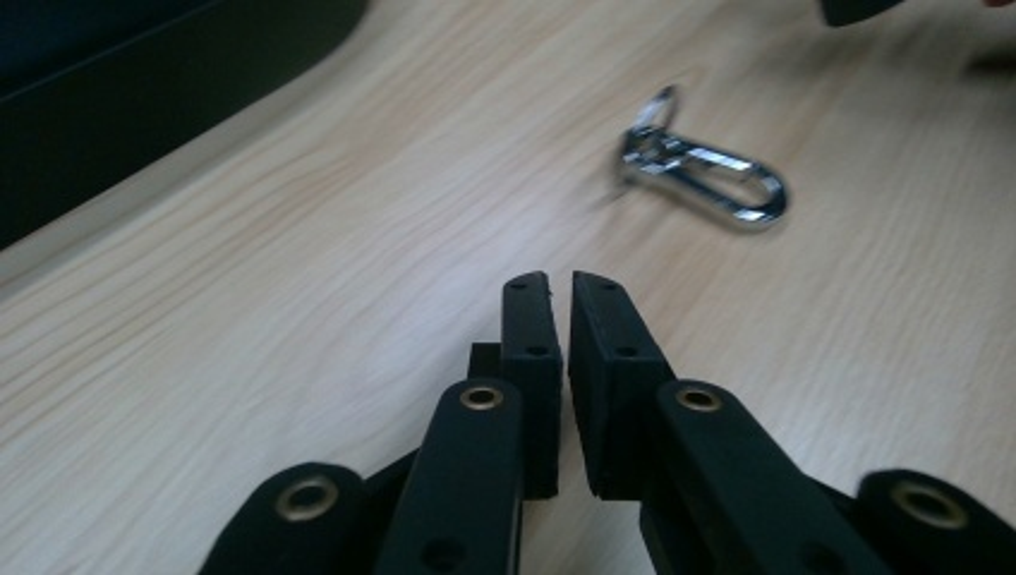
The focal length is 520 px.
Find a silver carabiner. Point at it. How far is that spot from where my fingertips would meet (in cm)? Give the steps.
Where the fingertips would meet: pixel (552, 322), depth ~ 11.4 cm
Silver carabiner: pixel (667, 161), depth ~ 14.7 cm
Forward = object depth - fingertip depth = 14.7 - 11.4 = 3.3 cm
Right of the fingertips ~ 3.6 cm
Down from the fingertips ~ -4.3 cm
Distance = sqrt(forward**2 + right**2 + down**2) = sqrt(3.3**2 + 3.6**2 + (-4.3)**2) = 6.5 cm
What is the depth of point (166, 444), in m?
0.104
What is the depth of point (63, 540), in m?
0.095
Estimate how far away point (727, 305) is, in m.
0.127
